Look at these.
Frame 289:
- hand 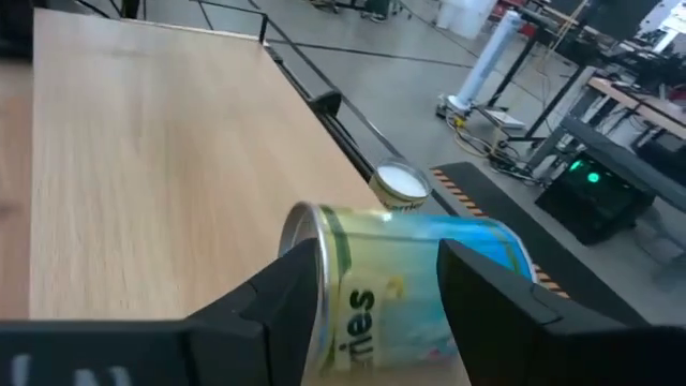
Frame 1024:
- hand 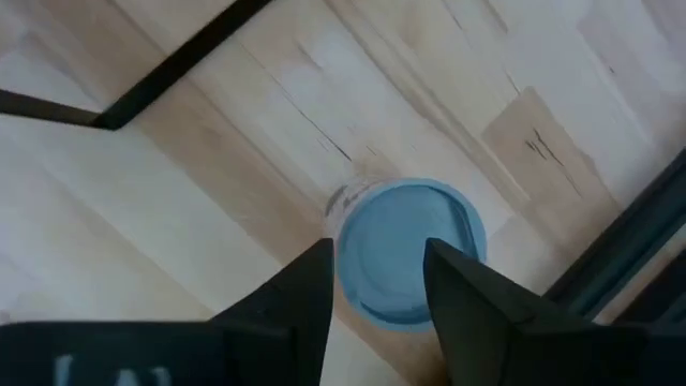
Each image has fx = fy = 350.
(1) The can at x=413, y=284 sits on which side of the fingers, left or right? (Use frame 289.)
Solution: right
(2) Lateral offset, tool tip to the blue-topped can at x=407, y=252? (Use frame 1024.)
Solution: right 0.013 metres
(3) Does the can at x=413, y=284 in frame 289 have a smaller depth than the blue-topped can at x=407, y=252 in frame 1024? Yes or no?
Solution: yes
